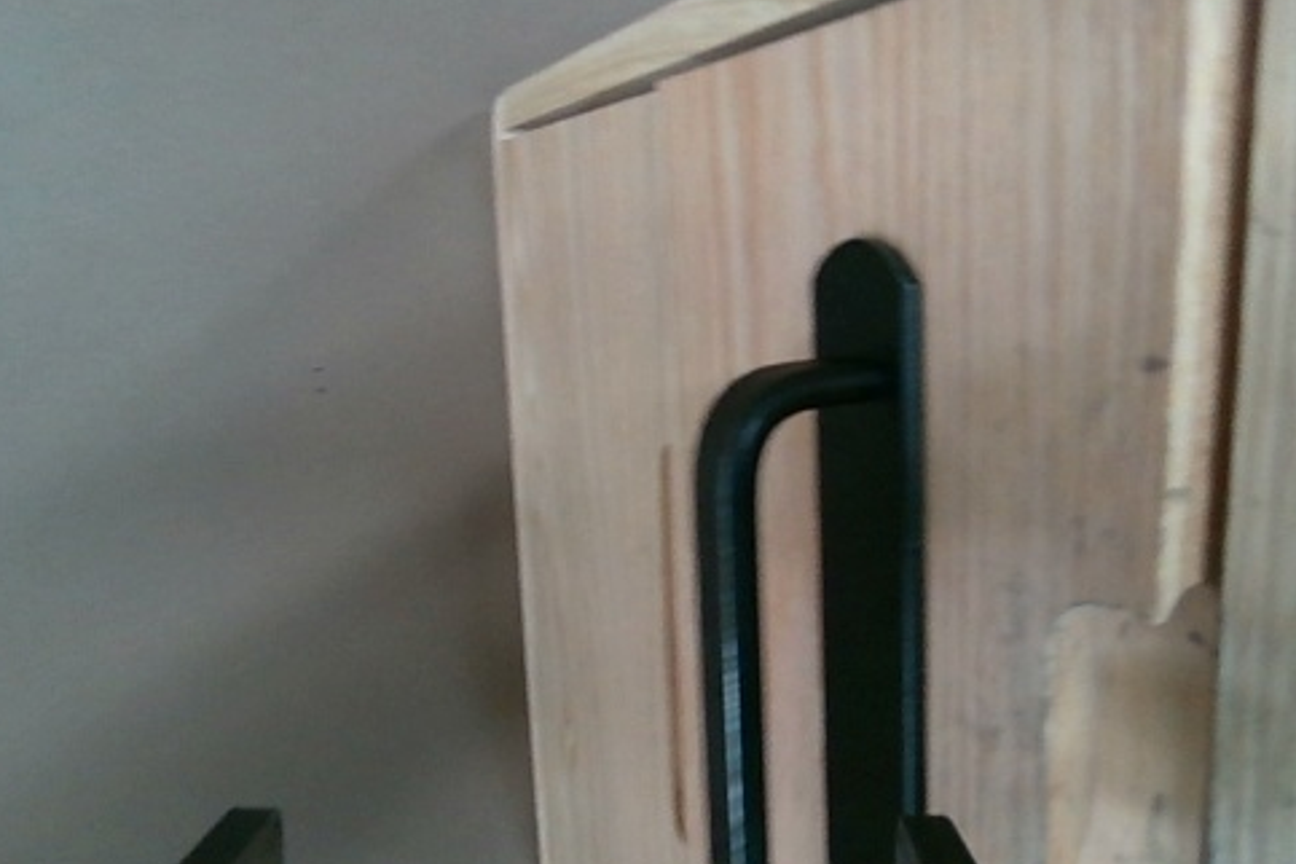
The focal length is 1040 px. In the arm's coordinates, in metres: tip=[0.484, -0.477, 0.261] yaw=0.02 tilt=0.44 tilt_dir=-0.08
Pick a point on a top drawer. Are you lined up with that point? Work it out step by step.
Top drawer: pixel (599, 460)
Spot straight below the gripper: (332, 461)
Error right in the image ~ 0.064 m
Error up in the image ~ 0.014 m
Image right, in the arm's axes = (cos(yaw), sin(yaw)) = (cos(0.02), sin(0.02)) = (1.000, 0.020)
Image up, in the arm's axes = (-sin(yaw), cos(yaw)) = (-0.020, 1.000)
Move = error right * image right + error up * image up = 0.064 * (1.000, 0.020) + 0.014 * (-0.020, 1.000) = (0.064, 0.015) m
Goal = tip + move = (0.484, -0.477) + (0.064, 0.015) = (0.548, -0.462) m
Distance to move = sqrt(0.064**2 + 0.015**2) = 0.066 m
Lined up (within 0.02 m)? 0.066 >= 0.02, so no
